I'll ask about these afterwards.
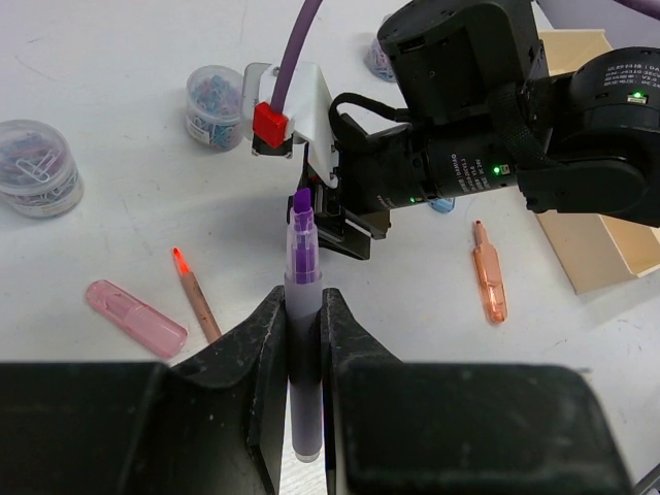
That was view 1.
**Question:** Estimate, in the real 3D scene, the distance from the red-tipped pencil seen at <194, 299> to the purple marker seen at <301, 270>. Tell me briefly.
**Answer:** 0.250 m

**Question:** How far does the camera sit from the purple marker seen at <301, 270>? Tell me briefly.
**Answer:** Depth: 0.112 m.

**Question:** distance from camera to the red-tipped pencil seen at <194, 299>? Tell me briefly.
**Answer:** I'd say 0.337 m.

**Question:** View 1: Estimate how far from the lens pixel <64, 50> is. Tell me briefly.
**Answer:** That's 0.386 m.

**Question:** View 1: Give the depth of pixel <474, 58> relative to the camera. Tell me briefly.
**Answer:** About 0.196 m.

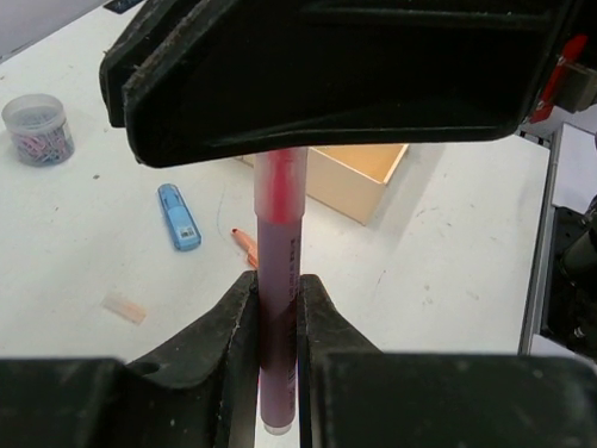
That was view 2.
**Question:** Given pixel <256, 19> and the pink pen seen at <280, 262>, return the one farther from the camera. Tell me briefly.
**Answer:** The pink pen seen at <280, 262>.

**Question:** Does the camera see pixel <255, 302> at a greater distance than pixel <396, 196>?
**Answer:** No

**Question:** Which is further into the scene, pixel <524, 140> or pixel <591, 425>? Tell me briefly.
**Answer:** Pixel <524, 140> is further.

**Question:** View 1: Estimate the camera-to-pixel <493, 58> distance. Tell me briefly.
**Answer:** Depth: 0.193 m.

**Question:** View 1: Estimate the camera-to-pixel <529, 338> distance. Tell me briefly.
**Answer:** I'd estimate 0.439 m.

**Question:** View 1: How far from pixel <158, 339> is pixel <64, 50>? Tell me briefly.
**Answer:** Close to 0.297 m.

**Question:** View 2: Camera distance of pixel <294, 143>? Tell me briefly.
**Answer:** That's 0.096 m.

